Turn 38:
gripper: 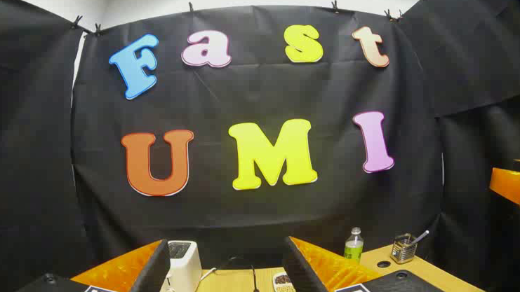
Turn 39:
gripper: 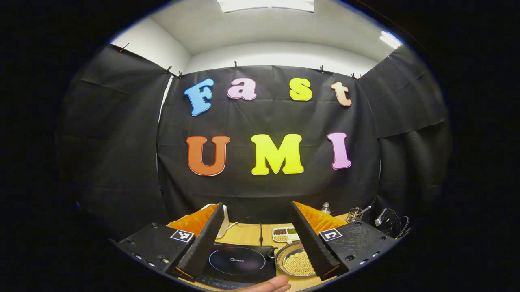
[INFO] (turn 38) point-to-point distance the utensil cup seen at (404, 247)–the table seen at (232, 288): 60 cm
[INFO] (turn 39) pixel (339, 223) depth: 8 cm
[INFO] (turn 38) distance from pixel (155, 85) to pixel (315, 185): 80 cm
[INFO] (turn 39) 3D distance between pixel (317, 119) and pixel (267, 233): 87 cm
